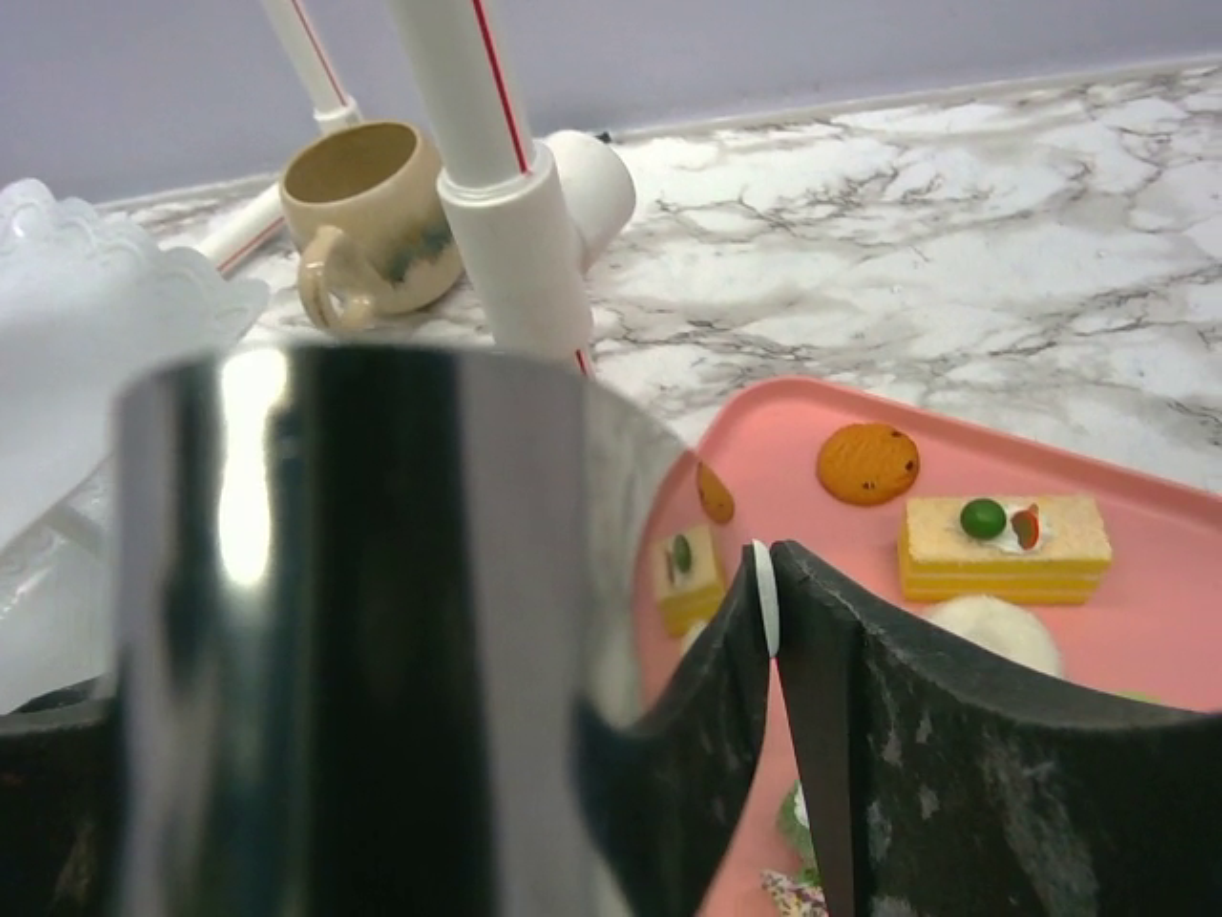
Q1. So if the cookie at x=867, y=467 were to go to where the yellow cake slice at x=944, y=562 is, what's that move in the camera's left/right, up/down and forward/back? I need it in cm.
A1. 1 centimeter right, 3 centimeters down, 6 centimeters back

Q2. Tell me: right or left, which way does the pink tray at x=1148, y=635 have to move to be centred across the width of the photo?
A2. left

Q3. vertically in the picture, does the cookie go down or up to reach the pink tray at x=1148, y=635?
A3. down

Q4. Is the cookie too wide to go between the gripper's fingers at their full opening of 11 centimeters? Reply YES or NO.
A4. NO

